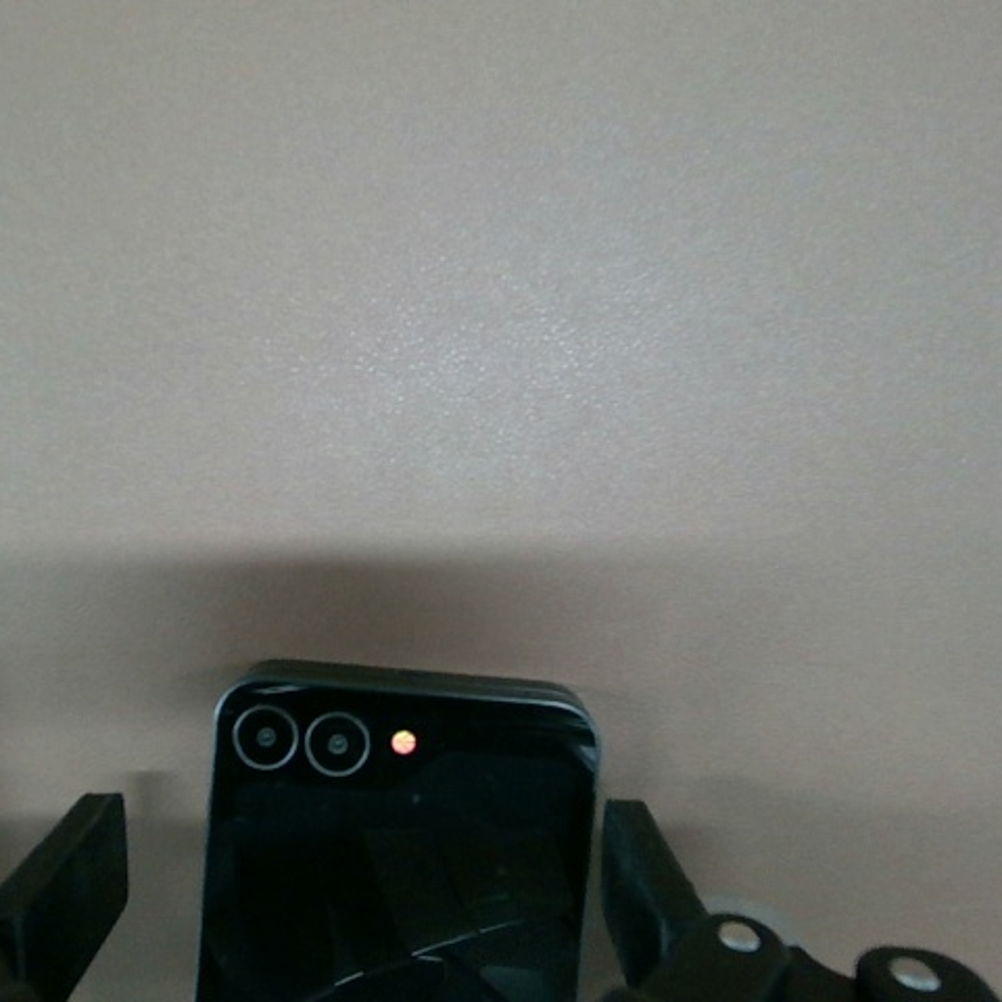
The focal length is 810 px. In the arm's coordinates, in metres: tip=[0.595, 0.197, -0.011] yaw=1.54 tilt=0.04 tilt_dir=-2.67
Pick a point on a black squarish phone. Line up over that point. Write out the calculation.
Black squarish phone: pixel (401, 838)
Going straight down, the gripper lands at: (367, 816)
Gap right in the picture ≈ 0.007 m
Gap up in the picture ≈ 0.002 m
Picture right, in the arm's axes = (cos(yaw), sin(yaw)) = (cos(1.54), sin(1.54)) = (0.031, 1.000)
Picture up, in the arm's axes = (-sin(yaw), cos(yaw)) = (-1.000, 0.031)
Move = gap right * picture right + gap up * picture up = 0.007 * (0.031, 1.000) + 0.002 * (-1.000, 0.031) = (-0.002, 0.007) m
Target = tip + move = (0.595, 0.197) + (-0.002, 0.007) = (0.593, 0.204) m
Distance to move = sqrt((-0.002)^2 + 0.007^2) = 0.007 m
Lined up already (within 0.02 m)? 0.007 < 0.02, so yes
